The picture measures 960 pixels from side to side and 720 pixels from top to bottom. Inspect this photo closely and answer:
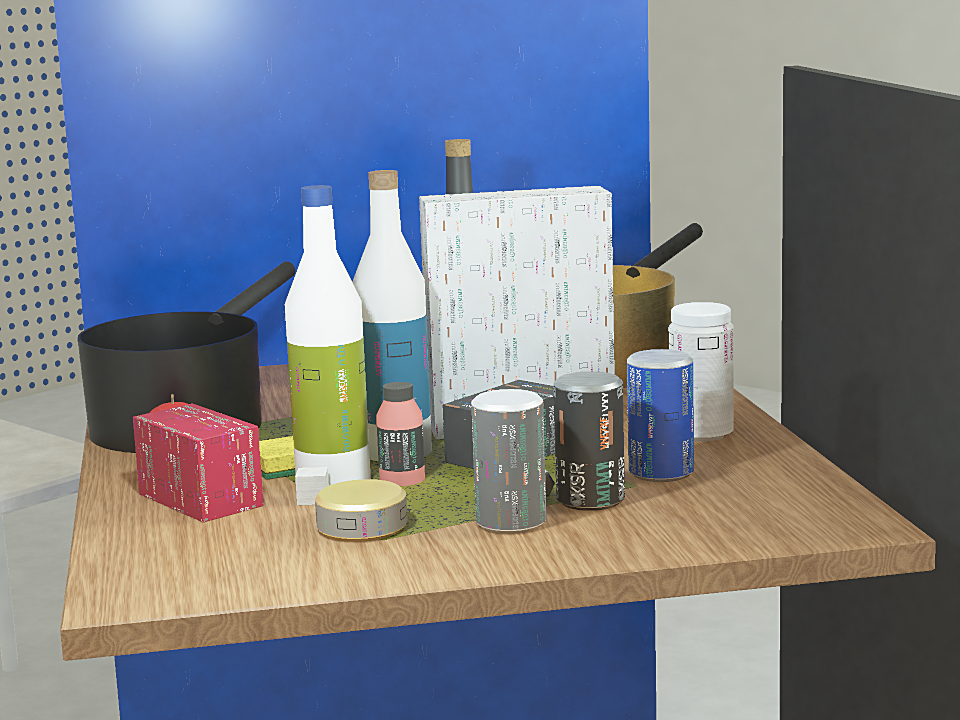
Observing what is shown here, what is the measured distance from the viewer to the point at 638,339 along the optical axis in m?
2.078

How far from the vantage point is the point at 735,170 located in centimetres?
469.6

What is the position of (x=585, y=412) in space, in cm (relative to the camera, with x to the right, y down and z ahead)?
(9.9, 4.9, 162.3)

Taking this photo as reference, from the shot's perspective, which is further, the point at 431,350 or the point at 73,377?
the point at 73,377

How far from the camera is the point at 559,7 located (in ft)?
7.620

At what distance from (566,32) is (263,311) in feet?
1.819

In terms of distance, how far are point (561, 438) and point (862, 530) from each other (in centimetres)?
29.0

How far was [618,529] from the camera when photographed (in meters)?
1.597

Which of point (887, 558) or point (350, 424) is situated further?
point (350, 424)

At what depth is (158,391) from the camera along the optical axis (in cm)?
186.9

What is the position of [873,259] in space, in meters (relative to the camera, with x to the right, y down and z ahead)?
(0.467, -0.119, 2.059)

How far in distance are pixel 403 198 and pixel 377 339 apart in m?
0.582

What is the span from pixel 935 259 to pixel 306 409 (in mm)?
708

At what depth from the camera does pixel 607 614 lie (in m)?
2.540

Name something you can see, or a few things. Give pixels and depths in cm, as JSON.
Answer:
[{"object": "can", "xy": [660, 415], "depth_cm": 170.8}]

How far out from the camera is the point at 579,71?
2.348 m

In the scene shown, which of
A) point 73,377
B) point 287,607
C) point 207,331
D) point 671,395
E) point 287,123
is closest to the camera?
point 287,607

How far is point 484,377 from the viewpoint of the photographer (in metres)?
1.890
